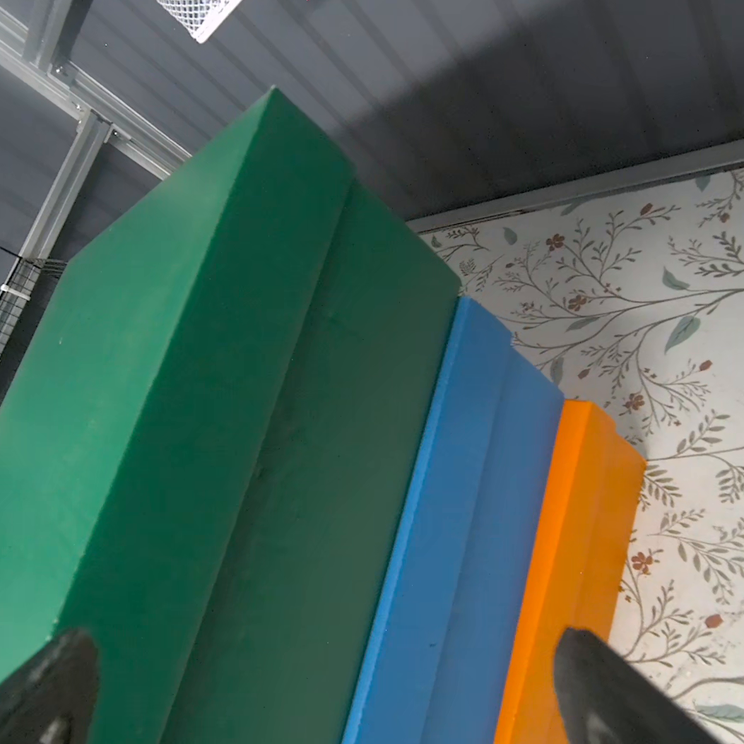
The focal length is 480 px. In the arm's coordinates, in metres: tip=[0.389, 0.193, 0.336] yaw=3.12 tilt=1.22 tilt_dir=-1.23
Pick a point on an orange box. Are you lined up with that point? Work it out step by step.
Orange box: pixel (594, 483)
Where the gripper would land, going straight down: (714, 717)
Offset right in the picture ≈ -0.001 m
Offset up in the picture ≈ 0.111 m
Picture right, in the arm's axes = (cos(yaw), sin(yaw)) = (cos(3.12), sin(3.12)) = (-1.000, 0.022)
Picture up, in the arm's axes = (-sin(yaw), cos(yaw)) = (-0.022, -1.000)
Move = offset right · picture right + offset up · picture up = -0.001 · (-1.000, 0.022) + 0.111 · (-0.022, -1.000) = (-0.001, -0.111) m
Target = tip + move = (0.389, 0.193) + (-0.001, -0.111) = (0.388, 0.082) m
Length of the move = √((-0.001)² + (-0.111)²) = 0.111 m
Lined up (within 0.02 m)? 0.111 ≥ 0.02, so no
